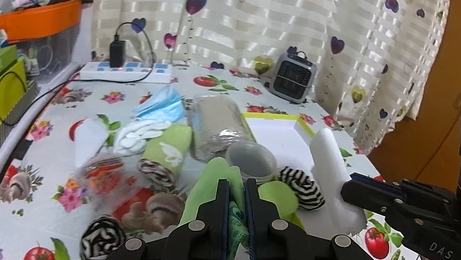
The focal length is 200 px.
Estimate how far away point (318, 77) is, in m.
0.737
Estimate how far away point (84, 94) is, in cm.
37.4
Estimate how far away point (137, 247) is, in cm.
6.3
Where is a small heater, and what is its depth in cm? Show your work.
Location: (293, 78)
Endpoints: (274, 69), (311, 85)
Apparent size = √((311 - 274)² + (85 - 69)²) = 40 px
Actual size ≈ 11.8 cm
Distance = focal length · actual size / apparent size = 200 · 11.8 / 40 = 59.0 cm
